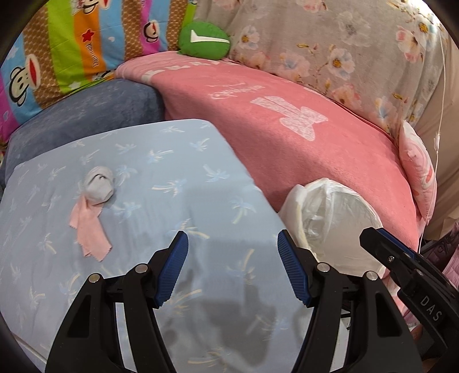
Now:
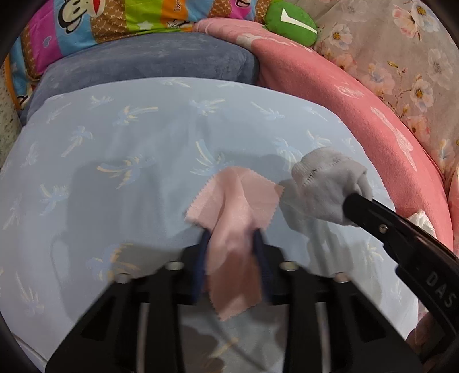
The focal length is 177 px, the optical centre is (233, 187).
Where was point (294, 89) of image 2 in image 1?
[183, 109]
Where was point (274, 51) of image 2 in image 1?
[165, 81]
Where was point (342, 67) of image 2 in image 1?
[257, 67]
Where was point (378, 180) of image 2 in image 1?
[234, 166]
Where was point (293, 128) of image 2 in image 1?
[139, 153]
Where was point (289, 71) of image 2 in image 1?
[176, 95]
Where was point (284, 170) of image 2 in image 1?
[116, 185]
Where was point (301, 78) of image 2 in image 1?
[184, 99]
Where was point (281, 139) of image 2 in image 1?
[124, 165]
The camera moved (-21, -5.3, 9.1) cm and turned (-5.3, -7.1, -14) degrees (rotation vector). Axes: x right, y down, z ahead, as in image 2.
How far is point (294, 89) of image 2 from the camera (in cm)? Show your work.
Match in image 1: (183, 109)
Lens distortion: too large to triangulate
Estimated depth ≈ 44.0 cm
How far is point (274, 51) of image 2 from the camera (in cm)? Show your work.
Match in image 1: (165, 81)
Lens distortion: too large to triangulate
Estimated depth ≈ 42.7 cm
